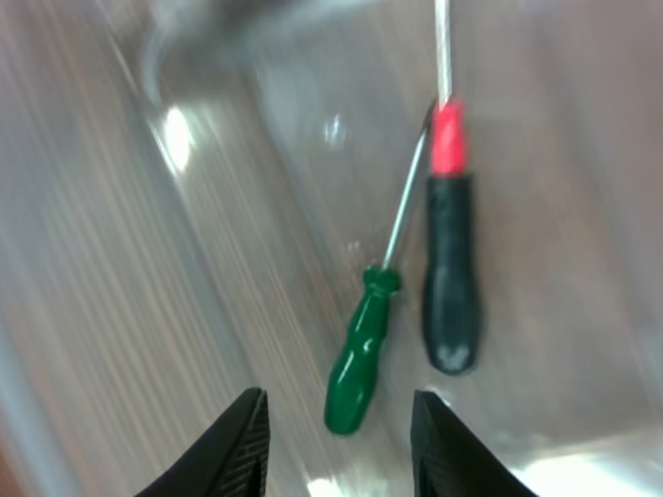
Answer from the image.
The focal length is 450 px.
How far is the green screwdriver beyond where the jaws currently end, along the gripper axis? 7.7 centimeters
